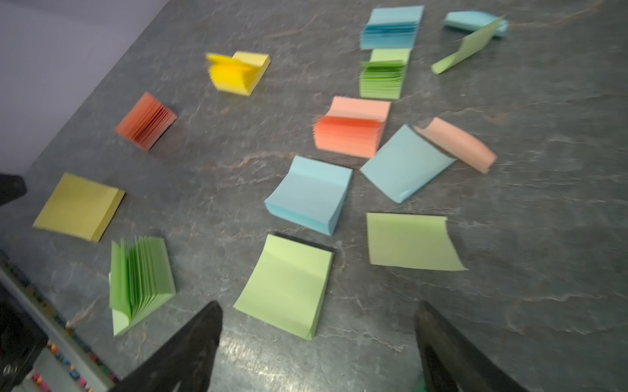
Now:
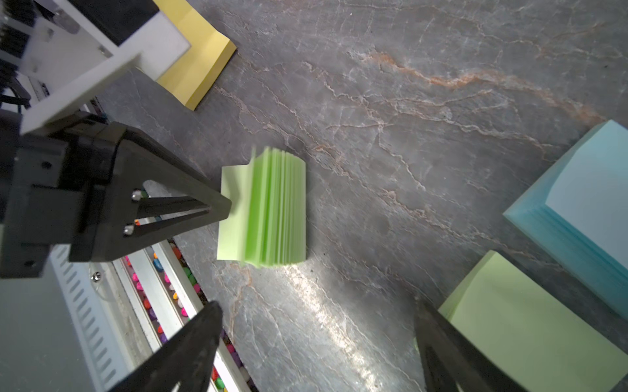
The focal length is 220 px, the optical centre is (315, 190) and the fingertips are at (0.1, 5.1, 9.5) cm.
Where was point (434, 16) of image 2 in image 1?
[227, 138]
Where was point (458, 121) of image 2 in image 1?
[247, 180]
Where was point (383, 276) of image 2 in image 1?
[226, 281]
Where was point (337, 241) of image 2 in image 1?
[198, 275]
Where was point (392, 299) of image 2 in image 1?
[233, 292]
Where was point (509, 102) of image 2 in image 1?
[266, 163]
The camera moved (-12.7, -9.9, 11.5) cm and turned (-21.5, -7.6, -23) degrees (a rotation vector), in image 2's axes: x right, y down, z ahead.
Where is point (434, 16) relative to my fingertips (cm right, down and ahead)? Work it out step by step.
Same point in image 1: (227, 138)
Lens distortion: small
Without the rotation = (227, 138) rotated by (21.5, 7.6, 23) degrees = (294, 11)
Disparity in x = 294 - 434 = -140 px
Pixels from centre = 294 - 315 = -21 px
Depth = (focal length · move right - pixels from centre · move ahead) / disparity = (220 · (-12.7) - (-21) · 11.5) / (-140) = (-2794 - (-241.5)) / (-140) = -2552.5 / (-140) = 18.2 cm
Right of the camera ≈ 9.8 cm
Down from the camera ≈ -13.5 cm
From the fingertips = (right, down, depth) - fingertips = (9.8, -13.5, 18.2) - (0.1, 5.1, 9.5) = (9.7, -18.6, 8.7) cm
Between the fingers? no
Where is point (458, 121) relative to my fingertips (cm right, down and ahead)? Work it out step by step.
Same point in image 1: (247, 180)
Lens distortion: small
Without the rotation = (247, 180) rotated by (21.5, 7.6, 23) degrees = (299, 72)
Disparity in x = 299 - 458 = -159 px
Pixels from centre = 299 - 315 = -16 px
Depth = (focal length · move right - pixels from centre · move ahead) / disparity = (220 · (-12.7) - (-16) · 11.5) / (-159) = (-2794 - (-184)) / (-159) = -2610 / (-159) = 16.4 cm
Right of the camera ≈ 10.7 cm
Down from the camera ≈ -4.8 cm
From the fingertips = (right, down, depth) - fingertips = (10.7, -4.8, 16.4) - (0.1, 5.1, 9.5) = (10.6, -9.9, 6.9) cm
Between the fingers? no
